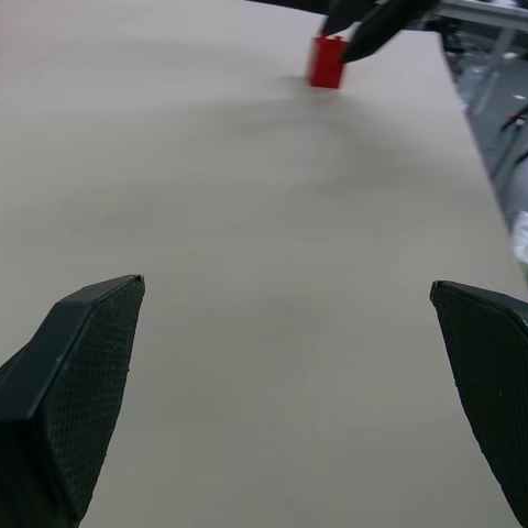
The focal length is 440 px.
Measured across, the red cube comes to 1.3 inches.
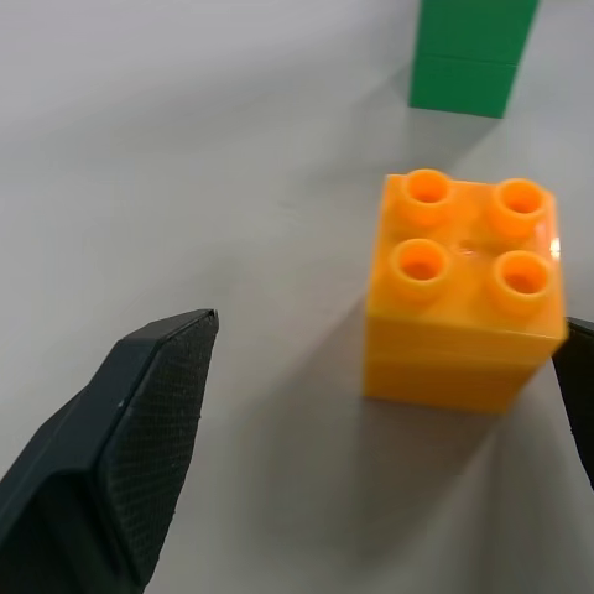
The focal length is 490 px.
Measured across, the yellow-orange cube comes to 1.2 inches.
